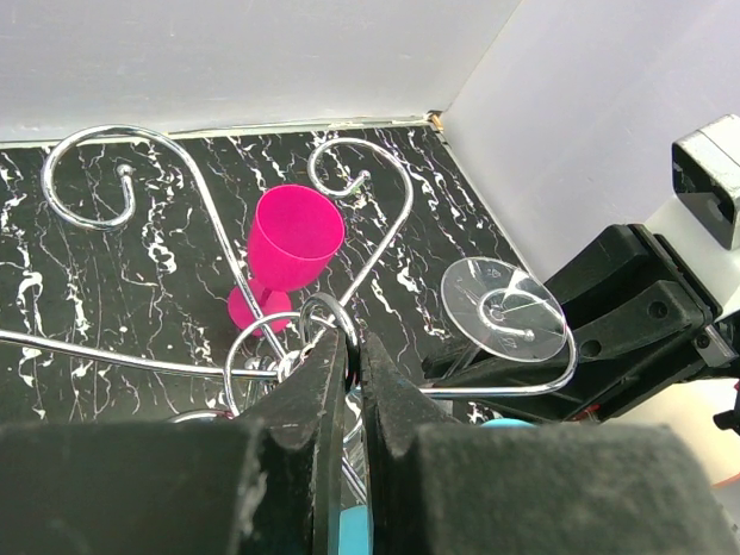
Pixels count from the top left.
Please report the distance between the lens and pixel (131, 440). A rough figure will do. Tell me briefly.
3cm or so.
how far away is pixel (12, 99) from the camera in this shot
A rough figure will do. Answer in a sentence.
I'd say 51cm.
depth check: pixel (389, 73) vs pixel (260, 249), which is farther
Answer in a sentence.
That's pixel (389, 73).
